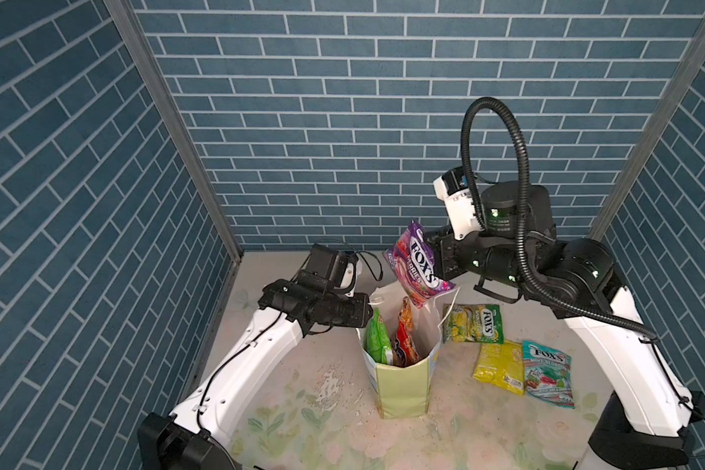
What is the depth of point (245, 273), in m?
1.21
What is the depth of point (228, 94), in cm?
87.4
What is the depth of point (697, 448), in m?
0.82
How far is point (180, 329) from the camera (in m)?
0.96
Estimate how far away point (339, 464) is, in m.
0.82
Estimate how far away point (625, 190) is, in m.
1.07
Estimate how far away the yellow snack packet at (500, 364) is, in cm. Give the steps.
Opposite edges: (475, 360), (525, 369)
Physical span ≈ 12.6 cm
Span in pixels = √((525 - 475)² + (369 - 360)²) = 51 px
Focal length ≈ 370 px
Depth = focal length × physical span / span in pixels = 370 × 12.6 / 51 = 91.4 cm
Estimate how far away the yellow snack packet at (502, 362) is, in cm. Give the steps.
Opposite edges: (497, 385), (506, 339)
Physical span ≈ 12.9 cm
Span in pixels = √((506 - 497)² + (385 - 339)²) = 47 px
Depth = focal length × physical span / span in pixels = 370 × 12.9 / 47 = 101.6 cm
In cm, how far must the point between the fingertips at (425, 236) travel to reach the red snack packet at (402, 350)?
34.4
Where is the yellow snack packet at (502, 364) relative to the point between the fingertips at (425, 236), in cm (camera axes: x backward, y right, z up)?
-34.2, 22.4, -28.4
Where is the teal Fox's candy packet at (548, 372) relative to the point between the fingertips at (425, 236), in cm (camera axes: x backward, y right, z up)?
-30.7, 32.8, -29.6
